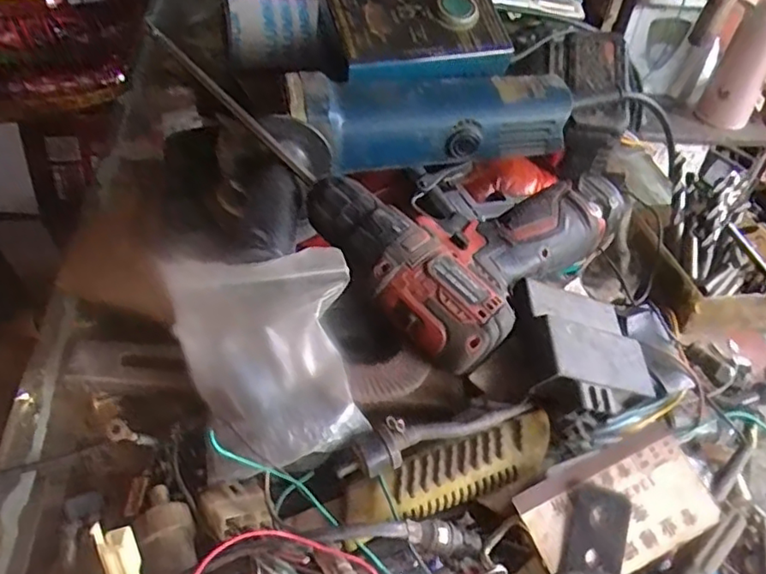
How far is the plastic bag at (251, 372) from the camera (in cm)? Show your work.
Endpoints: (253, 263), (281, 469)
Physical size ≈ 10.8 cm
Size in the image = √((281 − 253)² + (469 − 263)²) = 208 px
Focal length ≈ 610 px
Distance = focal length × physical size / size in the image = 610 × 10.8 / 208 = 31.7 cm
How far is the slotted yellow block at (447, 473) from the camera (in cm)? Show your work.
Endpoints: (345, 509), (549, 440)
Physical size ≈ 11.2 cm
Size in the image = √((549 − 345)² + (509 − 440)²) = 215 px
Distance = focal length × physical size / size in the image = 610 × 11.2 / 215 = 31.8 cm
